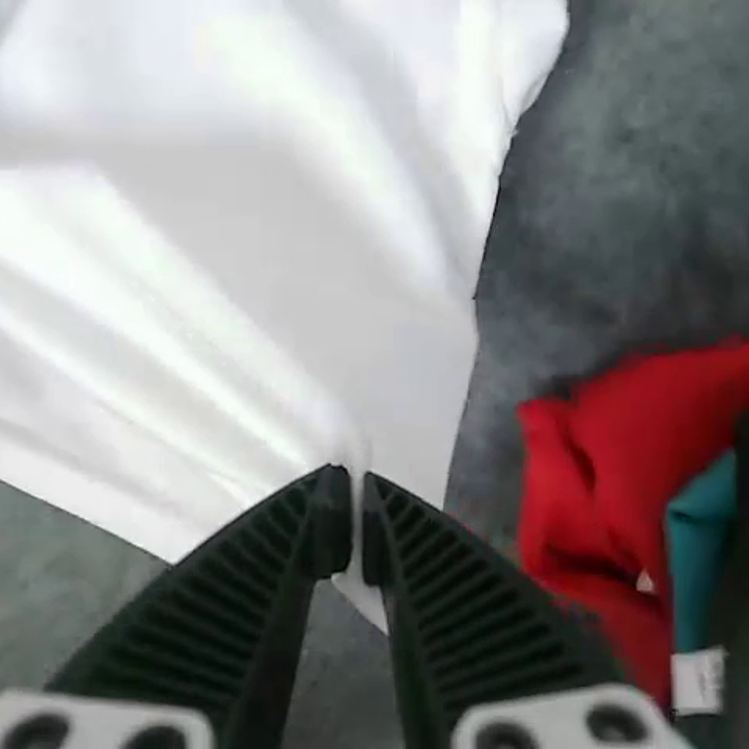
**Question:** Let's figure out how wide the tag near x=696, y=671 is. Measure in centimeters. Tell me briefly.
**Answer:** The tag near x=696, y=671 measures 1.2 centimeters across.

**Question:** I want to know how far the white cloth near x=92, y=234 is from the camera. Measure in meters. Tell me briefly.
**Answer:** From the lens, the white cloth near x=92, y=234 is about 0.188 meters away.

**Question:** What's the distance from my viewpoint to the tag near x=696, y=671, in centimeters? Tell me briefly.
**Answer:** From where the picture was taken, the tag near x=696, y=671 is about 16.9 centimeters away.

